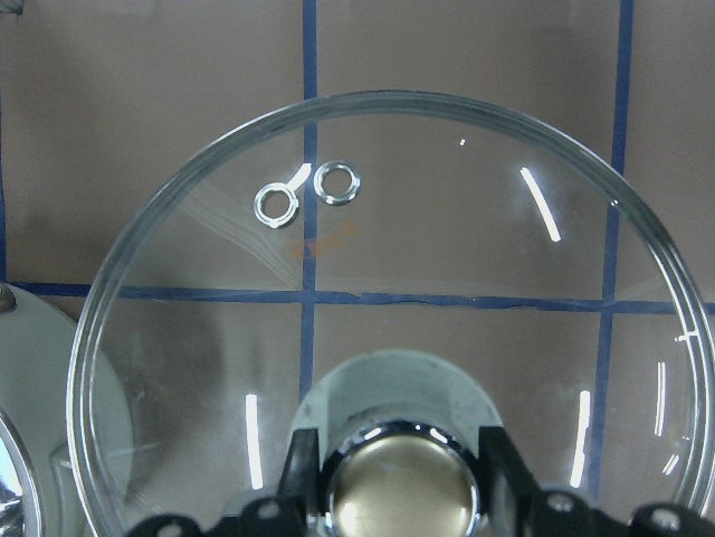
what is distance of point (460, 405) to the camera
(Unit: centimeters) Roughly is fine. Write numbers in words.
sixteen centimetres
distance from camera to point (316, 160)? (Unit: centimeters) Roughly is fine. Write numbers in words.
forty centimetres
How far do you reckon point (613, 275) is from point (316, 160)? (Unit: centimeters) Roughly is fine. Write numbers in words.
twenty-five centimetres
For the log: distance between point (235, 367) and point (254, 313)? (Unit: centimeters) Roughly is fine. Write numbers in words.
five centimetres
